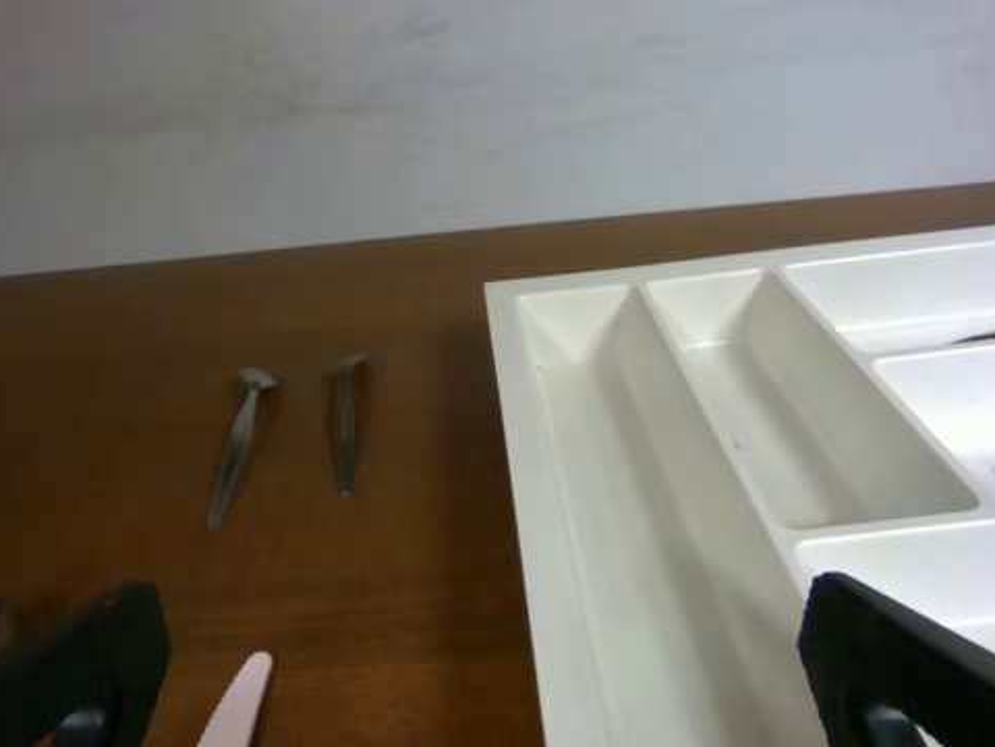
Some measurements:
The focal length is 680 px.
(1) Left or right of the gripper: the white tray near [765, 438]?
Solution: right
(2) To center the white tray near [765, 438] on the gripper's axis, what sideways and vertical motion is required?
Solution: 0.147 m to the right / 0.116 m down
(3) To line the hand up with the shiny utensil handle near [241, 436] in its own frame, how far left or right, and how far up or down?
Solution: 0.146 m to the left / 0.134 m down
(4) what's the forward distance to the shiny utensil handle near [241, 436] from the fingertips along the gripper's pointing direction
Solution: 0.268 m
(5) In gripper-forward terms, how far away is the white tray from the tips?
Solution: 0.237 m
